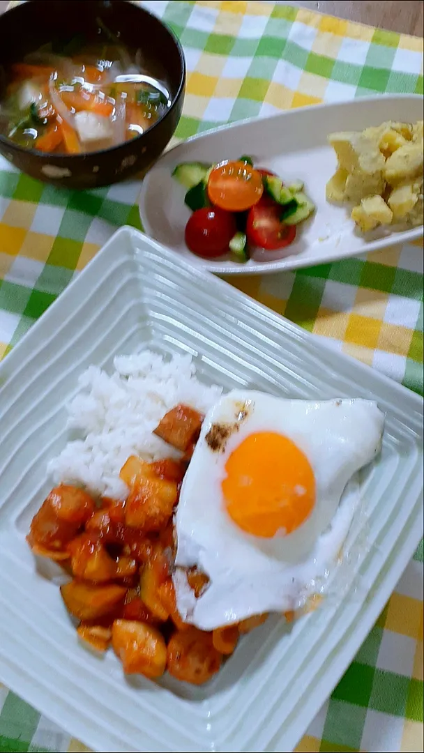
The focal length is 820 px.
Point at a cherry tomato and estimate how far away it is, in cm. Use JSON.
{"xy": [235, 186], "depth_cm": 38.1}
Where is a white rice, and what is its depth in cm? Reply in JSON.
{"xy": [125, 417], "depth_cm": 37.1}
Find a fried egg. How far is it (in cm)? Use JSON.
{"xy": [269, 500], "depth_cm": 33.3}
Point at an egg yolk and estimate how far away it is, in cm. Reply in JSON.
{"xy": [268, 485], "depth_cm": 33.5}
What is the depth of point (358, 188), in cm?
37.6
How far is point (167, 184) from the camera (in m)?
0.397
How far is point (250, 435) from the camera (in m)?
0.350
